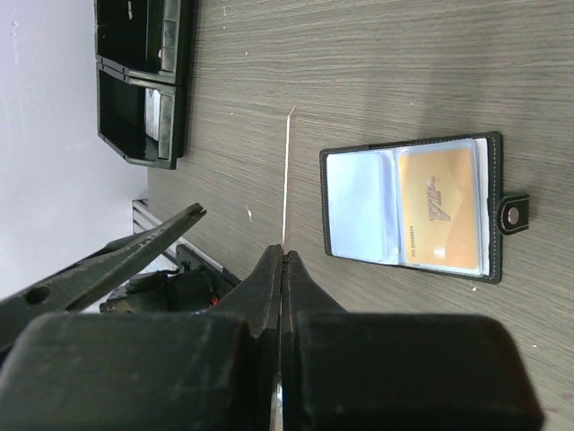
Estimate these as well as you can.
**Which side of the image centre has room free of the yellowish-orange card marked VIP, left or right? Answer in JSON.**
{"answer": "left"}

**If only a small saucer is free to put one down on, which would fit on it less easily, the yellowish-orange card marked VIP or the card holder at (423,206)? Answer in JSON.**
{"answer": "the card holder"}

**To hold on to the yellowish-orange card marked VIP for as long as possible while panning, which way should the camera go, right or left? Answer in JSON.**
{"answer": "right"}

